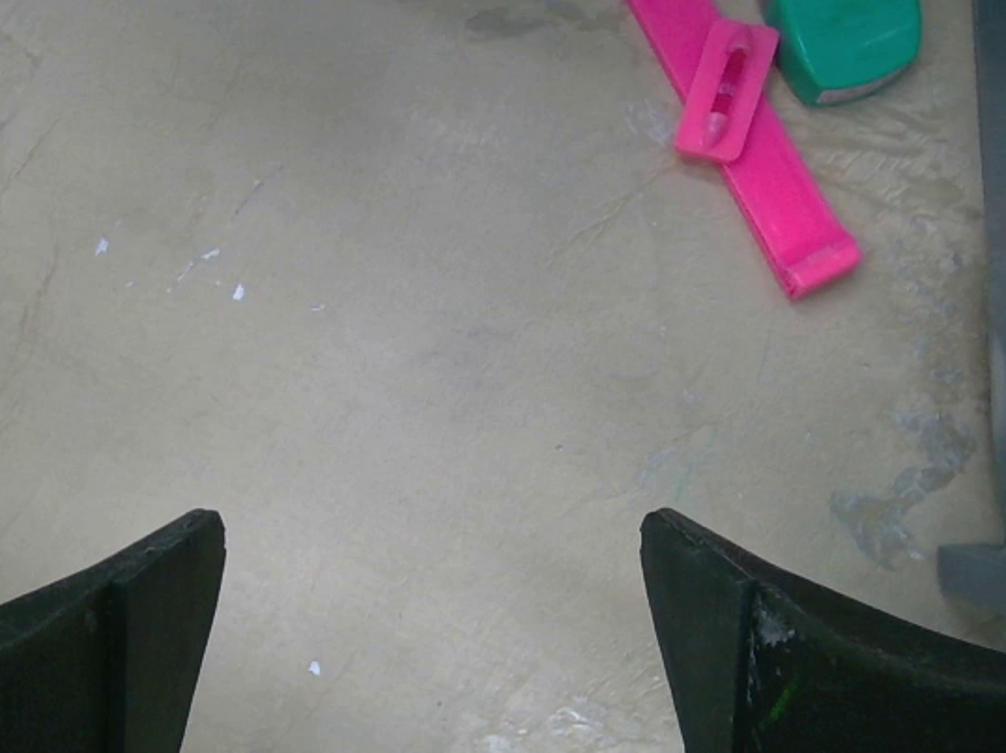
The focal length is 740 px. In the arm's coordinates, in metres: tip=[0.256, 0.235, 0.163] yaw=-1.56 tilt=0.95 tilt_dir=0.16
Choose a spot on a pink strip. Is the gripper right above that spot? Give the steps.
Pink strip: at (790, 204)
Going straight down, the gripper lands at: (511, 501)
Gap right in the picture ≈ 0.104 m
Gap up in the picture ≈ 0.108 m
Picture right, in the arm's axes = (cos(yaw), sin(yaw)) = (cos(-1.56), sin(-1.56)) = (0.011, -1.000)
Picture up, in the arm's axes = (-sin(yaw), cos(yaw)) = (1.000, 0.011)
Move = gap right × picture right + gap up × picture up = 0.104 × (0.011, -1.000) + 0.108 × (1.000, 0.011) = (0.109, -0.103) m
Goal = tip + move = (0.256, 0.235) + (0.109, -0.103) = (0.365, 0.132) m
Length of the move = √(0.109² + (-0.103)²) = 0.150 m
Lined up (within 0.02 m)? 0.150 ≥ 0.02, so no
